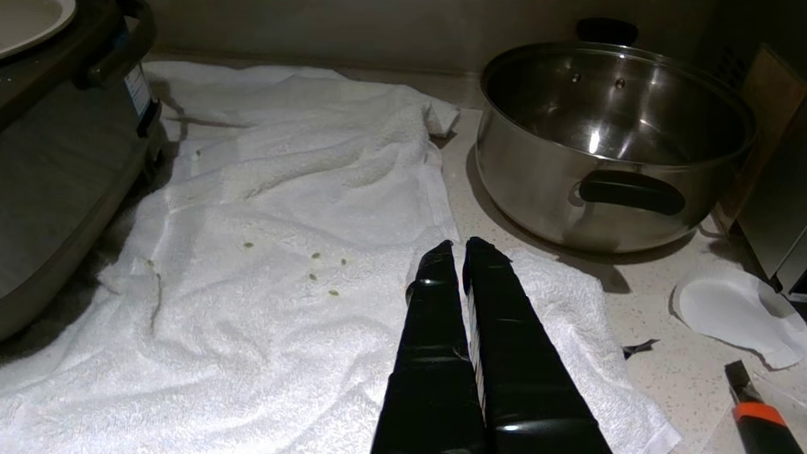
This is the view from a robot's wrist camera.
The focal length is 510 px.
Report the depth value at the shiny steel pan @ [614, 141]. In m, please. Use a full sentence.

In camera coordinates, the shiny steel pan @ [614, 141] has a depth of 0.576 m.

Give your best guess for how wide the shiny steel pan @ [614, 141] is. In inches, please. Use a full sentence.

Side to side, the width of the shiny steel pan @ [614, 141] is about 9.0 in.

